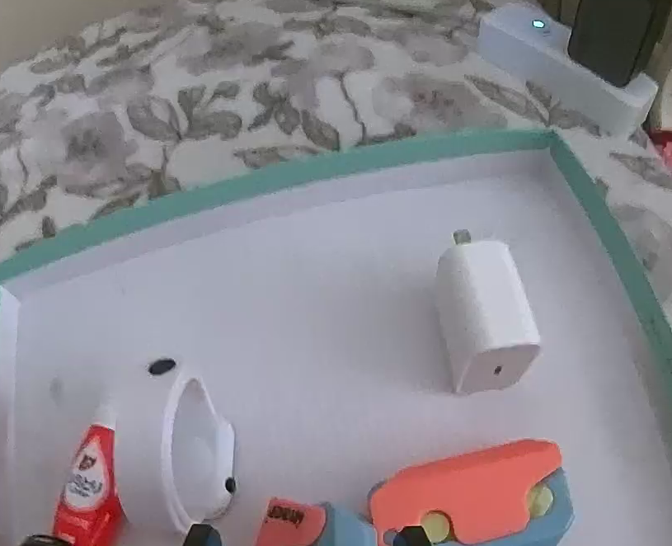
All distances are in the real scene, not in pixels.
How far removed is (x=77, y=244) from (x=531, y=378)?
212 mm

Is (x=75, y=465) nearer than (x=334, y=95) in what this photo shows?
Yes

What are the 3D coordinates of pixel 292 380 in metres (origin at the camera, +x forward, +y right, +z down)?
(0.198, -0.017, 0.043)

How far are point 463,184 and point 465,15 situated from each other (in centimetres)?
19.2

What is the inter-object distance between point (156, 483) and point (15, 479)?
10.5 centimetres

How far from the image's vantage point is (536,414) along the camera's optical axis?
183 millimetres

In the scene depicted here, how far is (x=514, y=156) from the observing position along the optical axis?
240 mm

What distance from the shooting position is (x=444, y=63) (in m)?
0.311

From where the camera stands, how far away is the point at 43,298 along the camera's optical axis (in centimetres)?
23.4

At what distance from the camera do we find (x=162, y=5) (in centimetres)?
40.5

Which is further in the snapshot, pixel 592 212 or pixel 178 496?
pixel 592 212

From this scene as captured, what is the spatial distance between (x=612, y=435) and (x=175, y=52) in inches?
14.49

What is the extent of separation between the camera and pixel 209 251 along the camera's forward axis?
236mm

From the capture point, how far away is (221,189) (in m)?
0.224

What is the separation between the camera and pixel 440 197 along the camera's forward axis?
244 millimetres

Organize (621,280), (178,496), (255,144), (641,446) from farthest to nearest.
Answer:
(255,144) → (621,280) → (641,446) → (178,496)

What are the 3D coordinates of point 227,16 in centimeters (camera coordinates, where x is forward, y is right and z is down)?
(37.1, -8.1, -21.4)

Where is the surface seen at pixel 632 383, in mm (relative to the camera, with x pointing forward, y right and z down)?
(186, 127, 39)

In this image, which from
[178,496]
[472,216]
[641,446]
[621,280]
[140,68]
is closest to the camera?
[178,496]

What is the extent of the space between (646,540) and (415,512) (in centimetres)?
10.1

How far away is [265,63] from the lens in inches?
12.74

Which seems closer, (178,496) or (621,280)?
(178,496)

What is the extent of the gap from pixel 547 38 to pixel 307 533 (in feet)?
1.019
